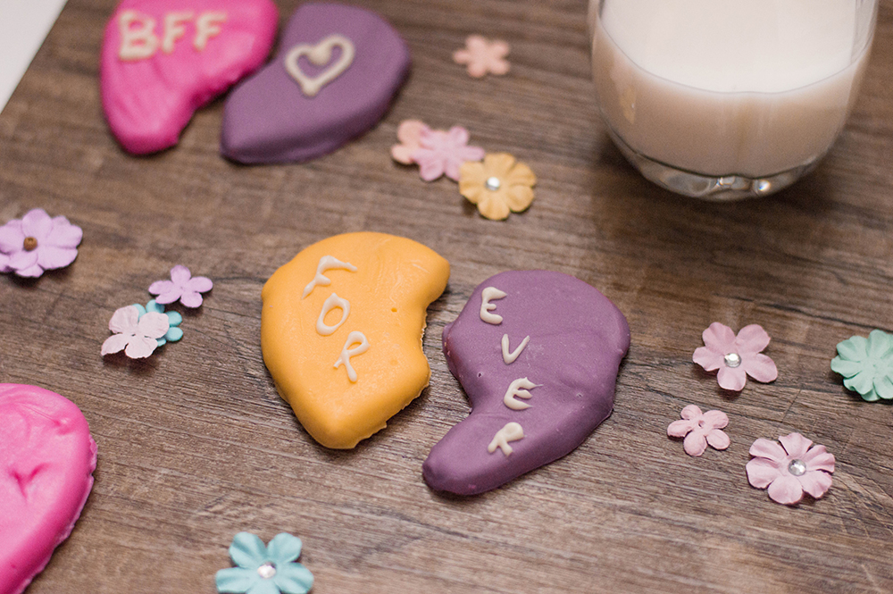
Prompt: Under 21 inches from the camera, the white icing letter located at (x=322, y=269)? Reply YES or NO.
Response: YES

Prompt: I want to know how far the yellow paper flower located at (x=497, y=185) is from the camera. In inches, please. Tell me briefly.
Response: Roughly 15.5 inches from the viewpoint.

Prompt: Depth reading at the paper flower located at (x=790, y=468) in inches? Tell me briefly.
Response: 13.4 inches or so.

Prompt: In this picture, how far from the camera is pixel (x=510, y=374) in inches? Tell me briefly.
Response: It's roughly 13.7 inches from the lens.

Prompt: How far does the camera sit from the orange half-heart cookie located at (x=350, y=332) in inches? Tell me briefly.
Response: Estimated at 13.9 inches.

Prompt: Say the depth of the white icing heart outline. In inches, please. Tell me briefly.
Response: Roughly 16.4 inches from the viewpoint.

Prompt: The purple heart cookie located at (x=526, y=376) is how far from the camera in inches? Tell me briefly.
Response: About 13.7 inches from the camera.

